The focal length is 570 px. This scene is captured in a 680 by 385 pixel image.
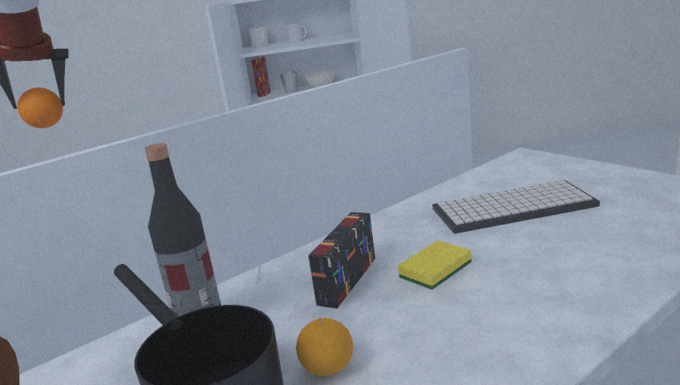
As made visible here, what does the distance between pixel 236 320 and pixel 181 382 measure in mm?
113

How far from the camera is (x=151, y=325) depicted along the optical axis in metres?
0.934

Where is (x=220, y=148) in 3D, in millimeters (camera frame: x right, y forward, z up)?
(-244, 1173, 89)

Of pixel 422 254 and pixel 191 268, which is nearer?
pixel 191 268

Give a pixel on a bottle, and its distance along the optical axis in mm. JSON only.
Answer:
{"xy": [179, 240], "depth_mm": 816}

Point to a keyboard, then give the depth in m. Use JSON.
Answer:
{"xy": [513, 206], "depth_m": 1.144}

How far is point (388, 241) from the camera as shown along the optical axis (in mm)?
1106

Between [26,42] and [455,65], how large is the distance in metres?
1.048

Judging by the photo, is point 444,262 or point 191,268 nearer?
point 191,268

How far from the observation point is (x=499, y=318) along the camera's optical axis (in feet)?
2.728

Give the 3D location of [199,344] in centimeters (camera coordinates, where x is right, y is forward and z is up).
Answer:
(-19.4, 78.9, -20.9)

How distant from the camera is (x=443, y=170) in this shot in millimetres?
1619

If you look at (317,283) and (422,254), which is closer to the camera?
(317,283)

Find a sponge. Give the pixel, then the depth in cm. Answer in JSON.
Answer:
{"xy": [435, 264], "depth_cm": 95.4}

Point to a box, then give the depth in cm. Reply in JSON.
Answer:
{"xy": [342, 259], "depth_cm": 91.7}

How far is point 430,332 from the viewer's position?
0.822 meters

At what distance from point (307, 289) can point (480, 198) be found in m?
0.442

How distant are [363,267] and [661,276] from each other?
46.8 cm

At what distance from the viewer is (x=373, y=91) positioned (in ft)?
4.576

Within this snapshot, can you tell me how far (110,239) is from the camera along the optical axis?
1.071 m

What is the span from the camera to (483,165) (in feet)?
4.698
